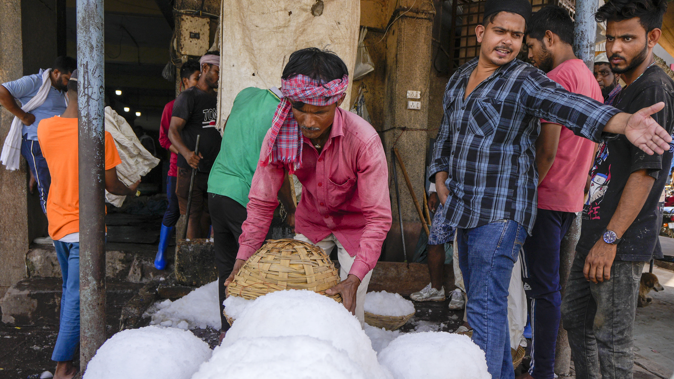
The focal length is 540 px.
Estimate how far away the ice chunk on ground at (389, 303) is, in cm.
413.7
